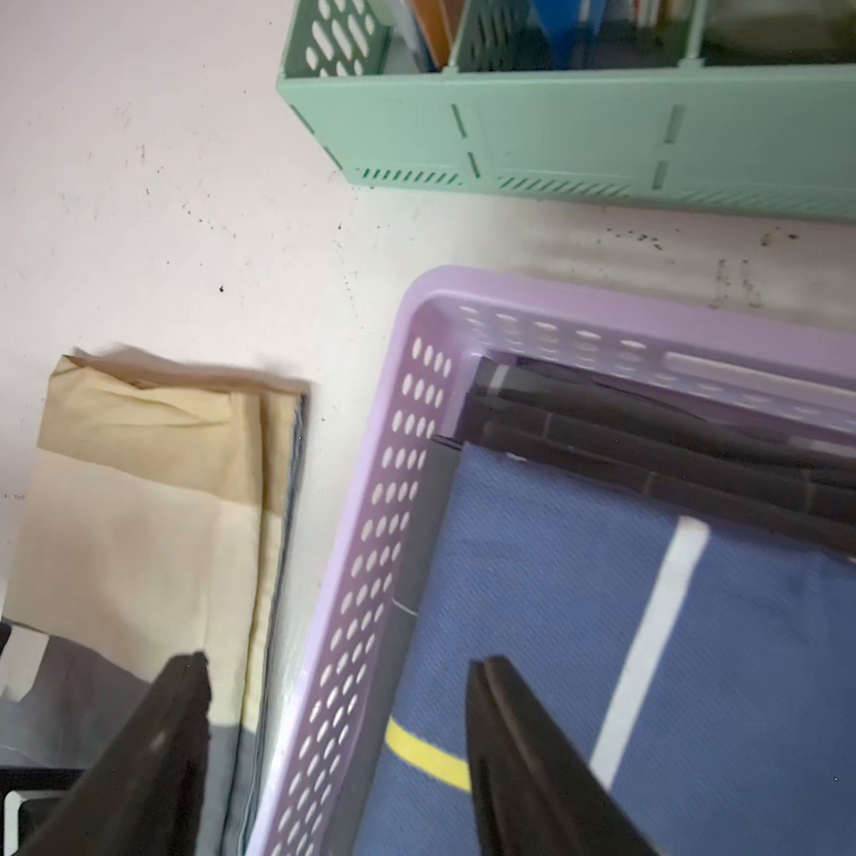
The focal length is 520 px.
**Estimate how much forward motion is left before the fingertips come level with the blue cloth near (839, 725). Give it in millimeters. Roughly is fine. Digits only.**
27

**From the hand camera, give the blue cloth near (839, 725)'s vertical offset from the gripper centerline. Give it in millimeters. Roughly is fine.**
down 52

**Lateral offset direction of the blue cloth near (839, 725) relative to the TCP: left or right?**
right

